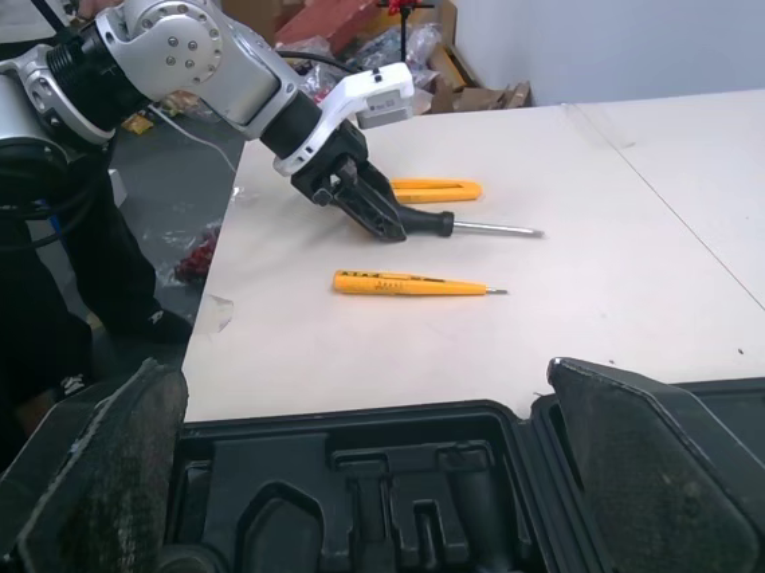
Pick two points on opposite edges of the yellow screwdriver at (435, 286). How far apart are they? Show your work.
True size ≈ 12.3 cm
Opposite edges: (333, 281), (506, 291)
Size in pixels = √((506 − 333)² + (291 − 281)²) = 173 px
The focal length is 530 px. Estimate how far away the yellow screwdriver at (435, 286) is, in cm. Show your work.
Depth = focal length × true size ÷ size in pixels = 530 × 12.3 ÷ 173 = 37.7 cm
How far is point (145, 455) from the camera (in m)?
0.078
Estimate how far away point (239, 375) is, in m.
0.334
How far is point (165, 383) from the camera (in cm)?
9.2
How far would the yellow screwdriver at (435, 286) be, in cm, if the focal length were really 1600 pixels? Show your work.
Depth = focal length × true size ÷ size in pixels = 1600 × 12.3 ÷ 173 = 113.8 cm
